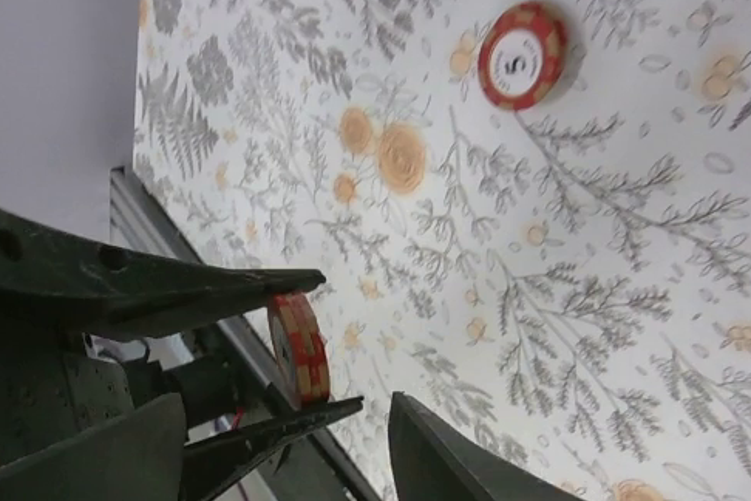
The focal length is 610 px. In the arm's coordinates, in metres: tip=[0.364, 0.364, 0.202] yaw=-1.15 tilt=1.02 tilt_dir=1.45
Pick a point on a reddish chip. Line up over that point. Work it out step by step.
Reddish chip: pixel (523, 50)
Going straight down, the gripper lands at: (653, 263)
Offset right in the image ≈ -0.067 m
Offset up in the image ≈ 0.081 m
Image right, in the arm's axes = (cos(yaw), sin(yaw)) = (cos(-1.15), sin(-1.15)) = (0.408, -0.913)
Image up, in the arm's axes = (-sin(yaw), cos(yaw)) = (0.913, 0.408)
Move = offset right * image right + offset up * image up = -0.067 * (0.408, -0.913) + 0.081 * (0.913, 0.408) = (0.047, 0.094) m
Target = tip + move = (0.364, 0.364) + (0.047, 0.094) = (0.411, 0.458) m
Distance to move = sqrt(0.047^2 + 0.094^2) = 0.105 m
Lined up before the move (within 0.02 m)? 0.105 >= 0.02, so no
